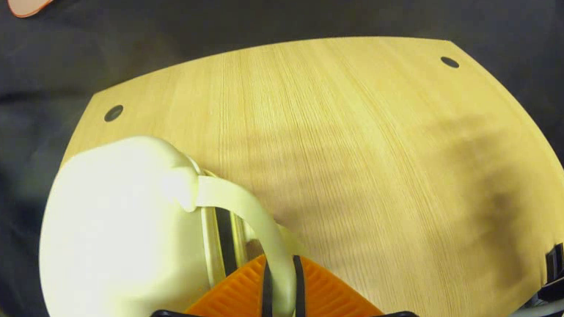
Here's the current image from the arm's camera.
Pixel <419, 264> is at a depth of 8 inches.
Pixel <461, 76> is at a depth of 16 inches.
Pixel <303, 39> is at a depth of 18 inches.
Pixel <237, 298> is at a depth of 4 inches.
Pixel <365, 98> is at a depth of 14 inches.
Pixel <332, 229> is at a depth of 10 inches.
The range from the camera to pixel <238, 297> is 4 inches.
